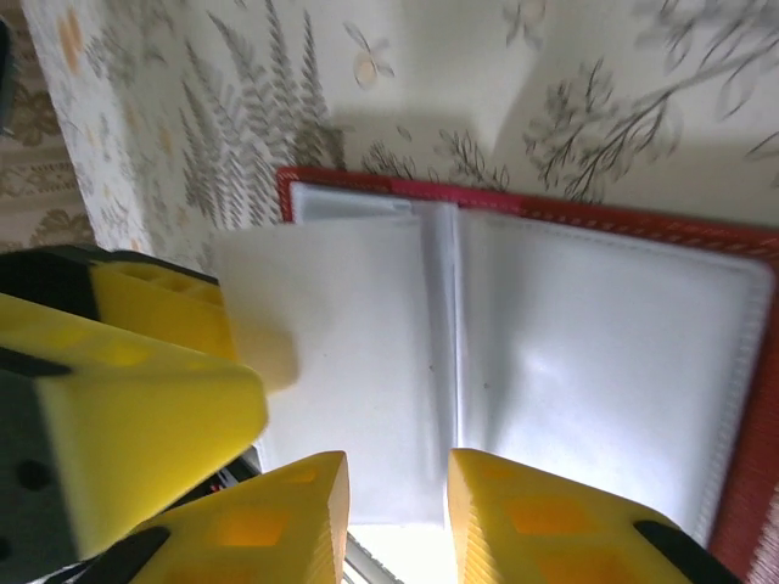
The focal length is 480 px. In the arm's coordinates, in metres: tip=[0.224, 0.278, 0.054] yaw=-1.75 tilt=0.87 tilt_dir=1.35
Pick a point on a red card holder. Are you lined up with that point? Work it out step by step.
Red card holder: pixel (752, 477)
Going straight down, the gripper lands at: (508, 401)
Error right in the image ≈ 0.047 m
Error up in the image ≈ 0.009 m (measured in the arm's xy plane; from this camera angle, the point appears below the landing spot)
Image right, in the arm's axes = (cos(yaw), sin(yaw)) = (cos(-1.75), sin(-1.75)) = (-0.178, -0.984)
Image up, in the arm's axes = (-sin(yaw), cos(yaw)) = (0.984, -0.178)
Move = error right * image right + error up * image up = 0.047 * (-0.178, -0.984) + 0.009 * (0.984, -0.178) = (0.000, -0.048) m
Goal = tip + move = (0.224, 0.278) + (0.000, -0.048) = (0.224, 0.230) m
Distance to move = sqrt(0.000^2 + (-0.048)^2) = 0.048 m
Lined up (within 0.02 m)? 0.048 >= 0.02, so no
